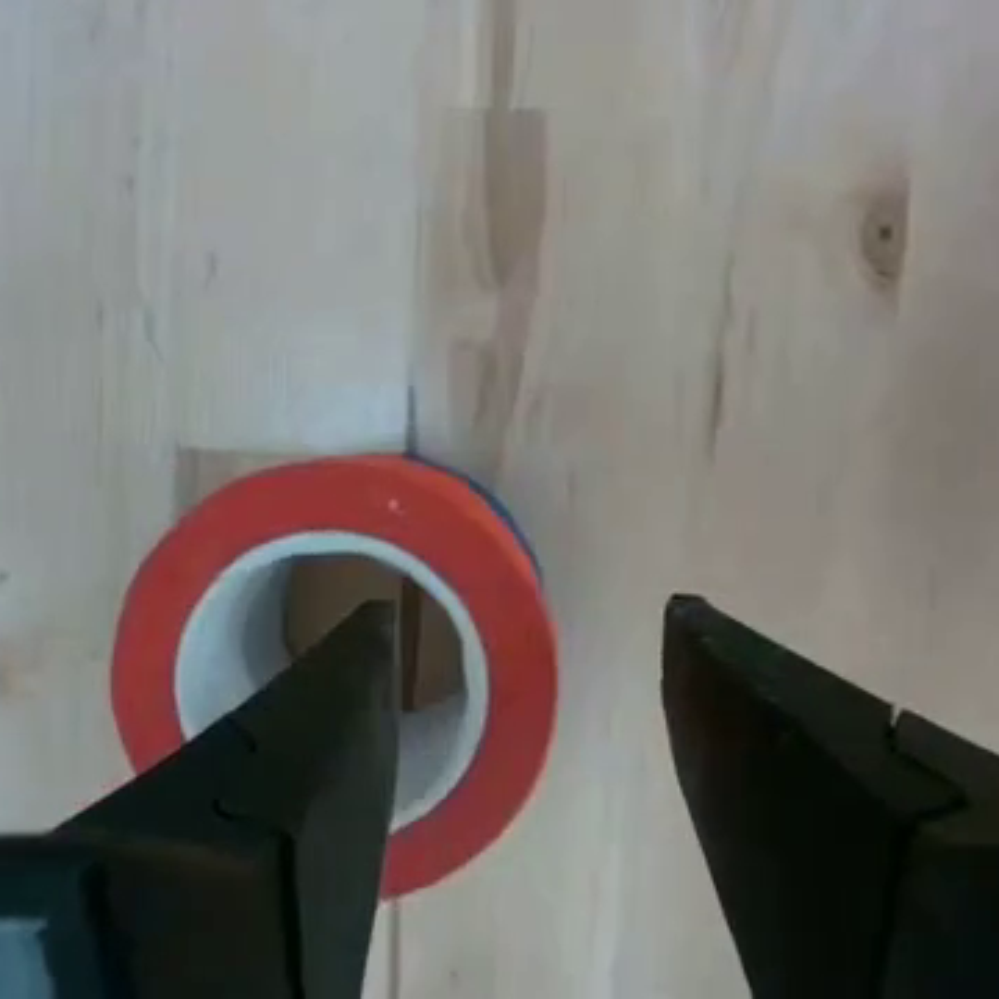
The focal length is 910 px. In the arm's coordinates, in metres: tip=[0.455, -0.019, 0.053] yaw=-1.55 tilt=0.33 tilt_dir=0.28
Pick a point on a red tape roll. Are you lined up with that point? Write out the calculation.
Red tape roll: pixel (392, 500)
Going straight down, the gripper lands at: (550, 634)
Offset right in the picture: about -0.021 m
Offset up in the picture: about 0.017 m
Picture right, in the arm's axes = (cos(yaw), sin(yaw)) = (cos(-1.55), sin(-1.55)) = (0.021, -1.000)
Picture up, in the arm's axes = (-sin(yaw), cos(yaw)) = (1.000, 0.021)
Move = offset right * picture right + offset up * picture up = -0.021 * (0.021, -1.000) + 0.017 * (1.000, 0.021) = (0.017, 0.021) m
Goal = tip + move = (0.455, -0.019) + (0.017, 0.021) = (0.472, 0.002) m
Length of the move = sqrt(0.017^2 + 0.021^2) = 0.027 m
Lined up (within 0.02 m)? 0.027 >= 0.02, so no
